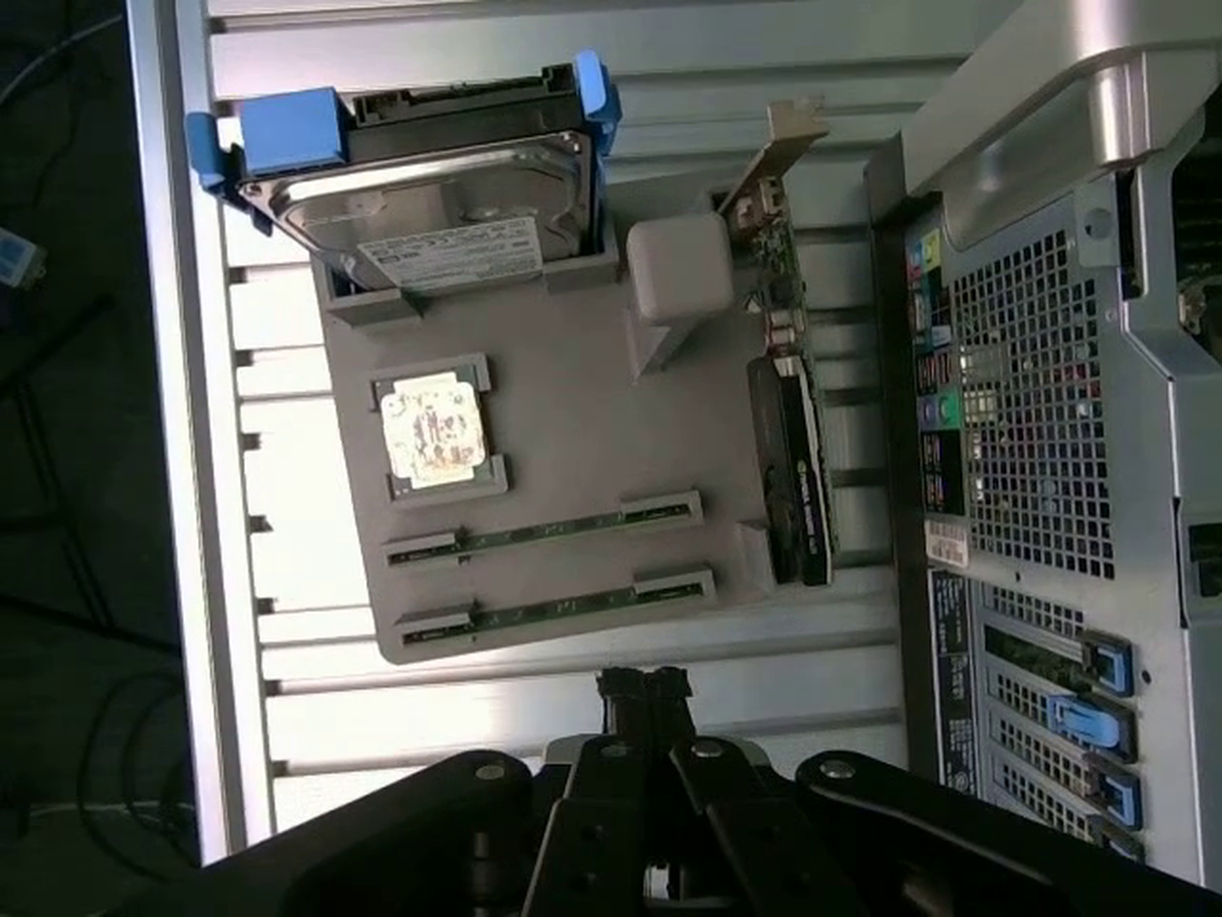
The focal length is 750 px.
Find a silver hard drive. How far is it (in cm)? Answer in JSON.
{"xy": [451, 220], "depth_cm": 24.7}
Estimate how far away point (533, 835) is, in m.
0.099
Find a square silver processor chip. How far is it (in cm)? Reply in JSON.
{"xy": [430, 411], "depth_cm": 34.0}
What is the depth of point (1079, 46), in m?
0.205
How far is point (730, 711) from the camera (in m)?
0.367
